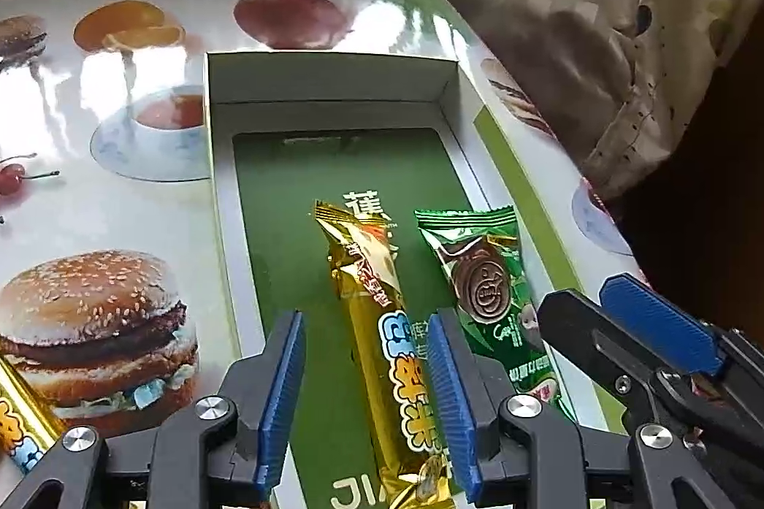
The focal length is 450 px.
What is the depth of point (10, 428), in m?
0.103
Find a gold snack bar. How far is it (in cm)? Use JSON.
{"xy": [411, 465], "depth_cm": 13.5}
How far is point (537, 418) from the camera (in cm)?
7.3
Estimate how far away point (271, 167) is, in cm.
21.8
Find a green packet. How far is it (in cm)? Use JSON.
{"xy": [476, 247], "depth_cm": 20.5}
